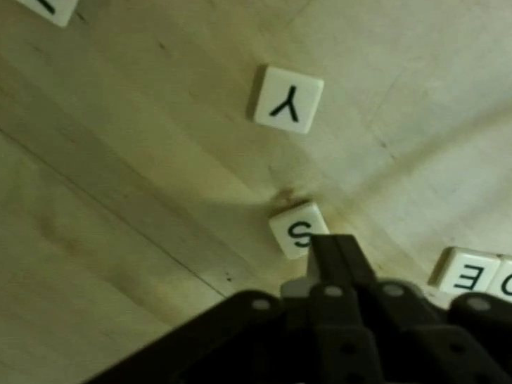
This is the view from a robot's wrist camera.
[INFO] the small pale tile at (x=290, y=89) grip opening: 1.9 centimeters
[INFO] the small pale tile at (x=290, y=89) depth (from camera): 16.3 centimeters
